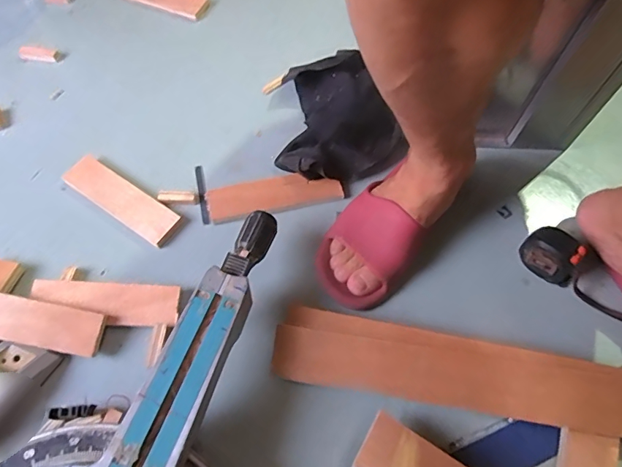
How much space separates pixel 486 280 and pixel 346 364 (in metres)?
0.22

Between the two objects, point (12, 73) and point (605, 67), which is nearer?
point (605, 67)

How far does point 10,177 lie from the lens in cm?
63.2

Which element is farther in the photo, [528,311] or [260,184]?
[260,184]

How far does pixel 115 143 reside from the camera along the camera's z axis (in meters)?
0.67

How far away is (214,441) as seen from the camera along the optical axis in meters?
0.49

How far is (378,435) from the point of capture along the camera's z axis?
17.77 inches

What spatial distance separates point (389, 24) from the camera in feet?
0.87

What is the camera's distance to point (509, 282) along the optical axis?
580 mm

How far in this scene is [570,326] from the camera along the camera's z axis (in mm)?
547

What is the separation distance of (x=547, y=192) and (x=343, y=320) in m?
0.37

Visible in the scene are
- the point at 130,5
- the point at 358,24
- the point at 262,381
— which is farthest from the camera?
the point at 130,5

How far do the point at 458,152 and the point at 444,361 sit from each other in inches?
9.05

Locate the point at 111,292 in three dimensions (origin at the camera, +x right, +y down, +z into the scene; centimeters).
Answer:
(-24.7, 7.3, 53.1)

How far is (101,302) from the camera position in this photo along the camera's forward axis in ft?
1.70

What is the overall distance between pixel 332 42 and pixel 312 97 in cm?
12.4

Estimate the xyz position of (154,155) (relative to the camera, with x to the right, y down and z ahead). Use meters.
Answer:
(-0.240, -0.119, 0.662)

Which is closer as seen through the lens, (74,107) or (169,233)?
(169,233)

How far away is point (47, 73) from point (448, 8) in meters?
0.73

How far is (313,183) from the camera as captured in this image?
2.081 ft

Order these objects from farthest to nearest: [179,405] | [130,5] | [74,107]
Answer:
[130,5], [74,107], [179,405]

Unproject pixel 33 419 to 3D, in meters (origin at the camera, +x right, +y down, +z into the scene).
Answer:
(-0.303, 0.203, 0.463)

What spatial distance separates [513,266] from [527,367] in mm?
140
